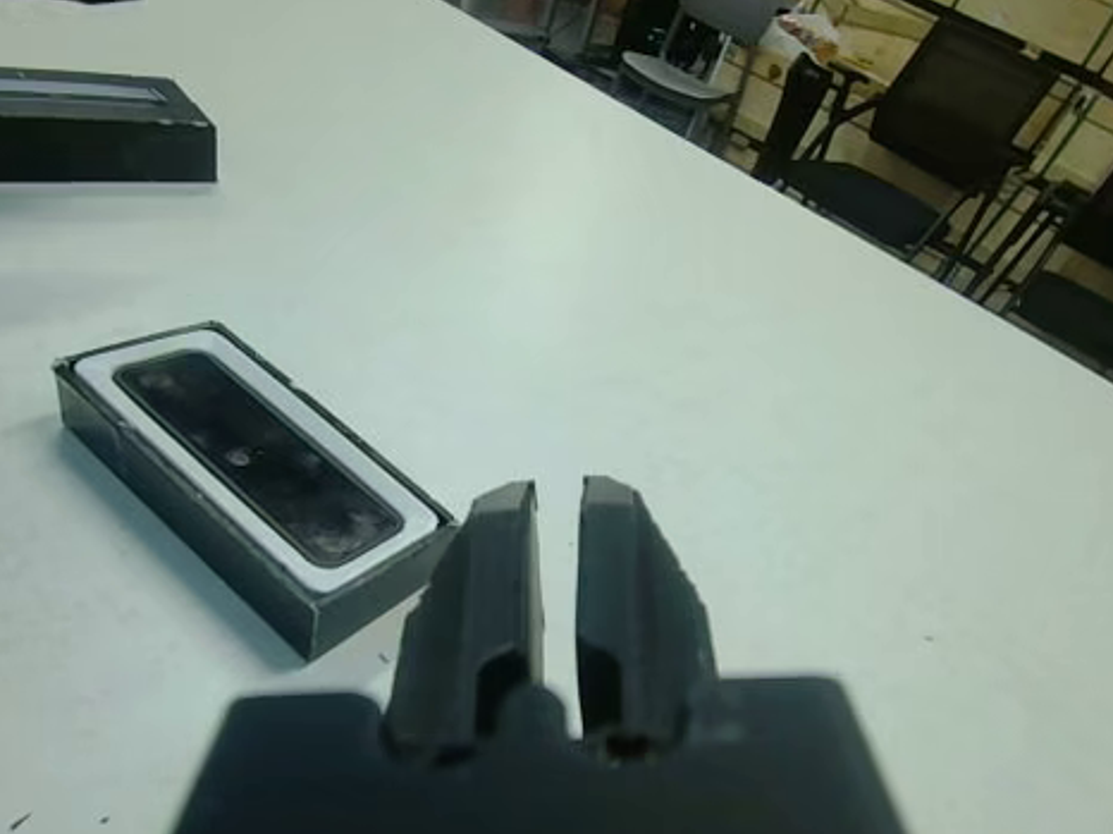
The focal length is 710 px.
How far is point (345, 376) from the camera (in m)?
0.254
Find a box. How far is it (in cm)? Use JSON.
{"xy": [304, 519], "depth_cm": 17.6}
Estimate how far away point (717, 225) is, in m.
0.502
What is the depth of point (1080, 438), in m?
0.422
